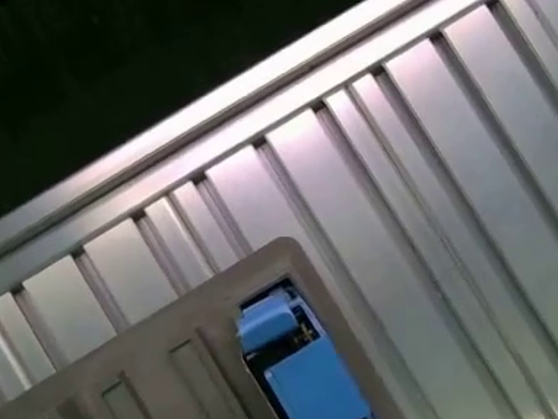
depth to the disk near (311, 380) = 0.16 meters
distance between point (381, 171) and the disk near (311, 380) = 0.19 meters
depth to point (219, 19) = 1.14 meters
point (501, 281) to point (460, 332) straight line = 0.04 meters
